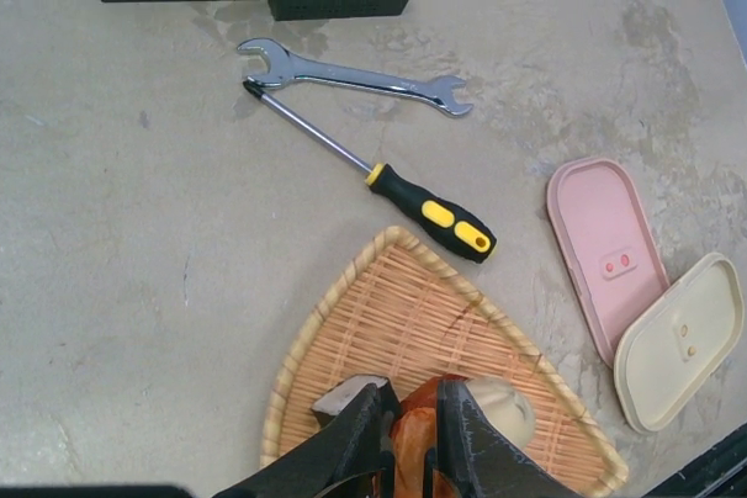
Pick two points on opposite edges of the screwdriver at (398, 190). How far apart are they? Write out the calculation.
Actual span ≈ 19.5 cm
Edge pixels: (246, 89), (490, 252)
Span in the image = √((490 − 246)² + (252 − 89)²) = 293 px
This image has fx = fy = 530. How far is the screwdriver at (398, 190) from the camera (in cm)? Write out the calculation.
Distance = focal length × actual span ÷ span in the image = 530 × 19.5 ÷ 293 = 35.3 cm
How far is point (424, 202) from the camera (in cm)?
36.3
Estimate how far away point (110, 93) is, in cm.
30.8
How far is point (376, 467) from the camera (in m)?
0.10
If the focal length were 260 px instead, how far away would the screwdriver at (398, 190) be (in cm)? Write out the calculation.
Distance = focal length × actual span ÷ span in the image = 260 × 19.5 ÷ 293 = 17.3 cm
